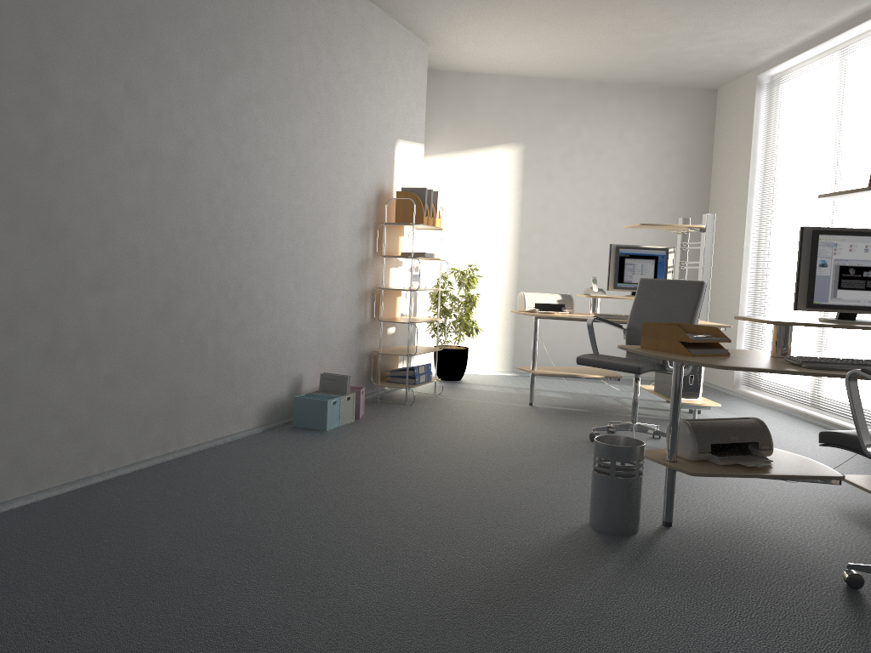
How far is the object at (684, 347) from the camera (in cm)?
331.5
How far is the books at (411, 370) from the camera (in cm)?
607.3
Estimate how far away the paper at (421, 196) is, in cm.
594.6
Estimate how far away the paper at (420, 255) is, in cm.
609.9
